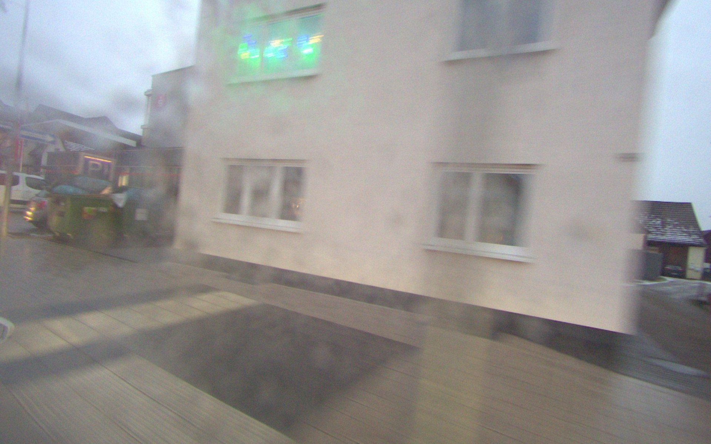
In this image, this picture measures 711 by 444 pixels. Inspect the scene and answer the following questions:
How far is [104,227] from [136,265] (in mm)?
4182

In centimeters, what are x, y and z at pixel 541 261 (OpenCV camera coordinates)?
(245, 37, 485)

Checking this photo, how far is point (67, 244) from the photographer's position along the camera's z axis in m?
9.33

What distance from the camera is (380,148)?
19.6ft

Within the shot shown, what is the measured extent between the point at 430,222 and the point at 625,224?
2.44 m

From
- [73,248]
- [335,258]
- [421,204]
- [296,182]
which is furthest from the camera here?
[73,248]

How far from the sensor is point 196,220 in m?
7.84

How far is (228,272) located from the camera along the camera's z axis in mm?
7342

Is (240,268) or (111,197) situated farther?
(111,197)

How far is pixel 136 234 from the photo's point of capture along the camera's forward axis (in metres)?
11.2

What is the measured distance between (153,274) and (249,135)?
3111mm

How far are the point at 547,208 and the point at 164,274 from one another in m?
6.52

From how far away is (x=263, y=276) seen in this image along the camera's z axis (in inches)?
270

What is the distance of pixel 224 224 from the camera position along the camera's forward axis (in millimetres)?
7450

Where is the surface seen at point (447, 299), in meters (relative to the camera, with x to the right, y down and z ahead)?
(1.32, 0.96, 5.36)

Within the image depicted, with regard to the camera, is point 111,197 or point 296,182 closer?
point 296,182

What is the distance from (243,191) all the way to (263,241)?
1.31 metres

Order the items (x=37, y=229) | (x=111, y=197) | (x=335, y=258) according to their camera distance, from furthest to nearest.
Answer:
(x=37, y=229), (x=111, y=197), (x=335, y=258)

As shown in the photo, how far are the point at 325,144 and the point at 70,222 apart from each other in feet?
25.3

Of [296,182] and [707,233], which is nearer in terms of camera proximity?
[296,182]

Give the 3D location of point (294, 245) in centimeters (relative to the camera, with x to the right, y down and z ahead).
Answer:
(-113, 24, 665)

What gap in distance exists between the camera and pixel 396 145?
5.83 metres

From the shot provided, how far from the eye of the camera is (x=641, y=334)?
7.61 m
